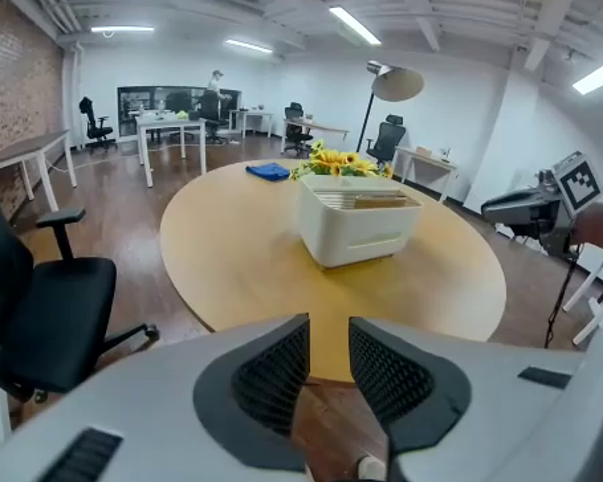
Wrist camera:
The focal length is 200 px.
Which sits closer to the camera, point (x=298, y=45) or point (x=221, y=270), in this frame?
point (x=221, y=270)
What's the distance between point (x=355, y=54) and point (x=441, y=240) in feet? Digits only.
15.2
Locate any box with one point.
(x=358, y=220)
